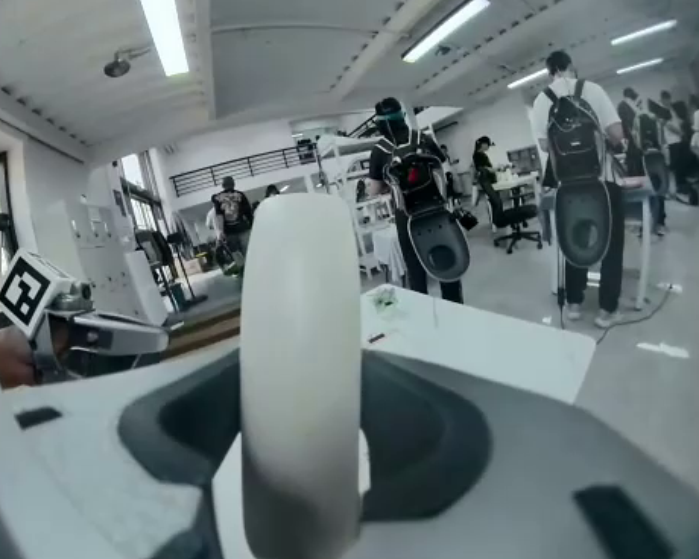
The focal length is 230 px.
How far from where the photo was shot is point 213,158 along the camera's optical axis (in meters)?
3.966

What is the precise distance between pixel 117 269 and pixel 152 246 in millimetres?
1938

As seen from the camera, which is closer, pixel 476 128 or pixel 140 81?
pixel 140 81

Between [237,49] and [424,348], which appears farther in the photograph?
[237,49]

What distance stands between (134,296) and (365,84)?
4.409 meters

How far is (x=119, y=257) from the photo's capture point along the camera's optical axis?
5.562 feet

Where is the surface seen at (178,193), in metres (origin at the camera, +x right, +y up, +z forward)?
(-3.713, 1.797, 3.913)

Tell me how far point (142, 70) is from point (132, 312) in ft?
7.911

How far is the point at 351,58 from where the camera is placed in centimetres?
210.9

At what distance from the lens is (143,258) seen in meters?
2.236

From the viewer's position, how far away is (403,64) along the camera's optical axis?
100.14 inches

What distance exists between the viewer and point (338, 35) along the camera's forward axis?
162.2cm

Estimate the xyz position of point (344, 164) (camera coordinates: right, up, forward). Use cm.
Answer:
(-3.9, 155.1, 287.5)

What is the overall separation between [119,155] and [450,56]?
5.047 metres

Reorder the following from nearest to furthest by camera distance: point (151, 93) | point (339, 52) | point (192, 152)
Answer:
point (151, 93)
point (339, 52)
point (192, 152)

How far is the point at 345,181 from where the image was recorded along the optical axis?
2.671 meters

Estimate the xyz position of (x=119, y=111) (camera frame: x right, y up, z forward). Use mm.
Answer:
(-2432, 1736, 1278)

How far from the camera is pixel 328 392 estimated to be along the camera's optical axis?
0.234 feet

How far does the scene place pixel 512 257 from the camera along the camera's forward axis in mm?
2501

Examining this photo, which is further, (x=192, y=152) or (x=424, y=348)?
(x=192, y=152)

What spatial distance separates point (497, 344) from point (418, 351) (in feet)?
0.573

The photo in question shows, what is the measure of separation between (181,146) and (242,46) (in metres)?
3.506

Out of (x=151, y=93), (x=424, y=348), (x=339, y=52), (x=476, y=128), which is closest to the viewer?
(x=424, y=348)
